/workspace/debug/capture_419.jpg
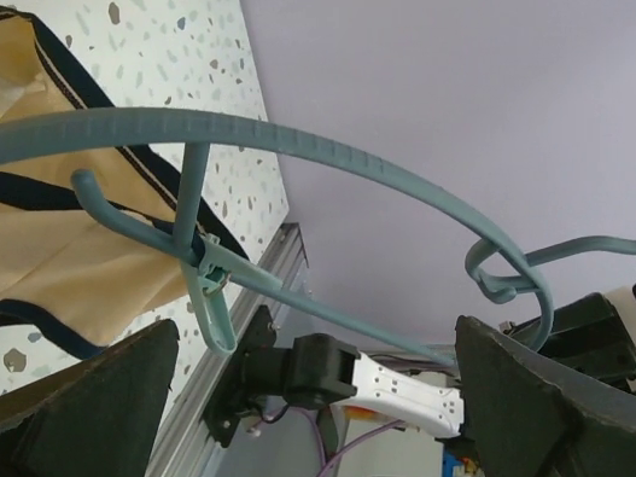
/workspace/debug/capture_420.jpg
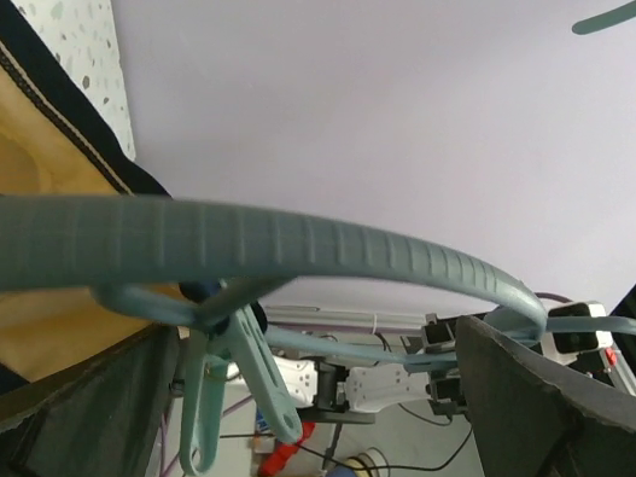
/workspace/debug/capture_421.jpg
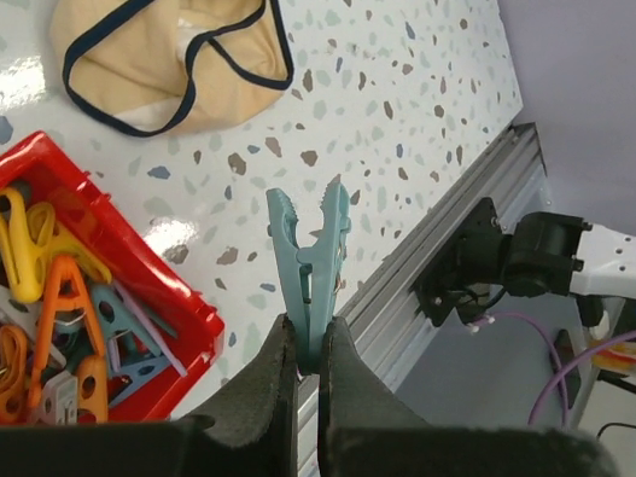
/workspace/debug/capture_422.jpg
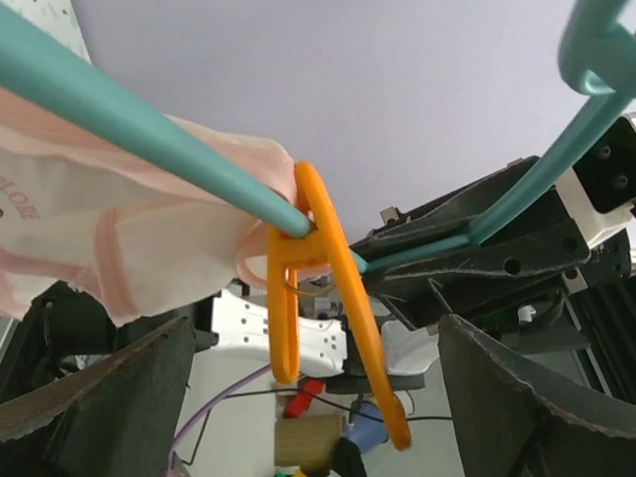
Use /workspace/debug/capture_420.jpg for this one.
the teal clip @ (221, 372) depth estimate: 134 mm
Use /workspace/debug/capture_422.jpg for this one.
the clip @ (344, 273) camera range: 120 mm
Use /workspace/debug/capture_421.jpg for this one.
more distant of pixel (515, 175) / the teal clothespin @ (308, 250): Pixel (515, 175)
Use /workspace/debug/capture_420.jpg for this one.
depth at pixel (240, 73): 636 mm
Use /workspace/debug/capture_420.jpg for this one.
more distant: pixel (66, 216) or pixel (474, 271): Pixel (474, 271)
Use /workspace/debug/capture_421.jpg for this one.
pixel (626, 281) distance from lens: 435 mm
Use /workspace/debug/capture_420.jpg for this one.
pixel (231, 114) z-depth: 675 mm
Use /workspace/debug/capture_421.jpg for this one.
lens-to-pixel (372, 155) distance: 488 mm
